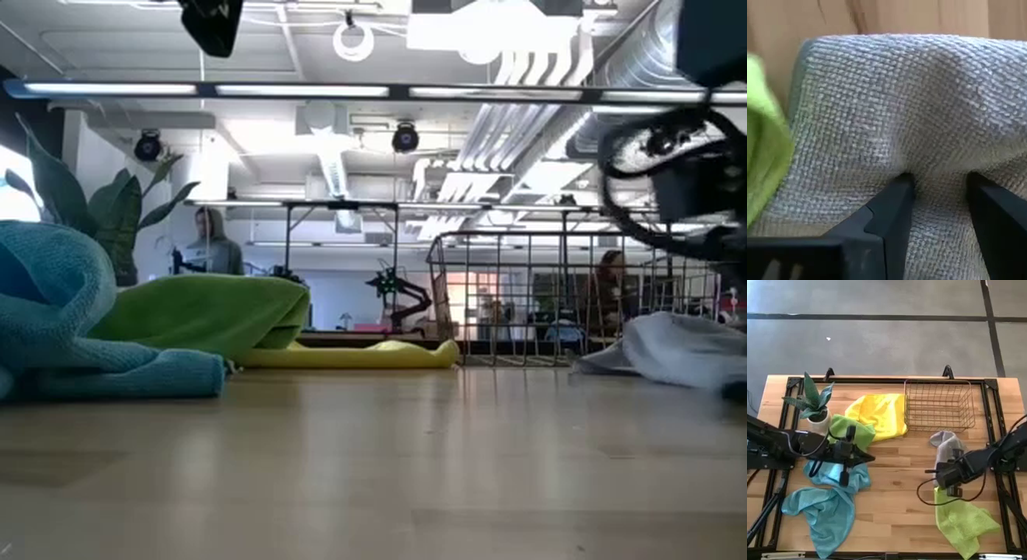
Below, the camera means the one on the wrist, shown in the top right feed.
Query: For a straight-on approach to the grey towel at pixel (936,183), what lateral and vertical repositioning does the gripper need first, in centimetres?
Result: left: 0.2 centimeters and up: 0.3 centimeters
